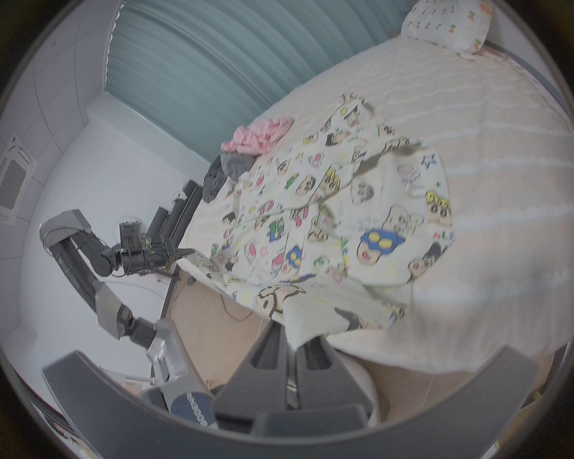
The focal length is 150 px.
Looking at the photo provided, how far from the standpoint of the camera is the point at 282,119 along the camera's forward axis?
566mm

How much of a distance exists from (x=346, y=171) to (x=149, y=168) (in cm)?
287.5

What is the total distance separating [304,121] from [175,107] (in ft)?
7.273

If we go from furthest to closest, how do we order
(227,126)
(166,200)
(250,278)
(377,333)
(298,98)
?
(166,200), (227,126), (298,98), (250,278), (377,333)

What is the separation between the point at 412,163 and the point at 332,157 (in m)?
0.153

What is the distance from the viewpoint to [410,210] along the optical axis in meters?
0.159

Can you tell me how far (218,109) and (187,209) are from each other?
1539 millimetres

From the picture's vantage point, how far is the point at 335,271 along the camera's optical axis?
0.187 meters

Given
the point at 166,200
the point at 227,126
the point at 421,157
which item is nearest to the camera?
the point at 421,157

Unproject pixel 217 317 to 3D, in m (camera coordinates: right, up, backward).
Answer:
(-0.543, -0.684, -1.055)

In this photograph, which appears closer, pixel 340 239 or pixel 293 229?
pixel 340 239

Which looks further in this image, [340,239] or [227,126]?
[227,126]

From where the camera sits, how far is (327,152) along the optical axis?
0.308 meters

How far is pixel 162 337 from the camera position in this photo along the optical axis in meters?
0.301

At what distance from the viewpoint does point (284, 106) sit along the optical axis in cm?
85.4

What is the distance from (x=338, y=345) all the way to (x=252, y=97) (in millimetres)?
2022

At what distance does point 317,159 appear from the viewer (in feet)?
1.061

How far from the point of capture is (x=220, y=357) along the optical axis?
839 millimetres

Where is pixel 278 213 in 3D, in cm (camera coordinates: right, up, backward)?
(-1.8, 3.6, -33.7)

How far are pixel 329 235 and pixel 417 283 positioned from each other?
0.128 meters

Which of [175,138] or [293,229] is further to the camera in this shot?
[175,138]

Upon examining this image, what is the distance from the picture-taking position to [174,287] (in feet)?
7.076

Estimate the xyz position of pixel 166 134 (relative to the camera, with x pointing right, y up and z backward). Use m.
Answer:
(-1.952, 1.545, -1.864)
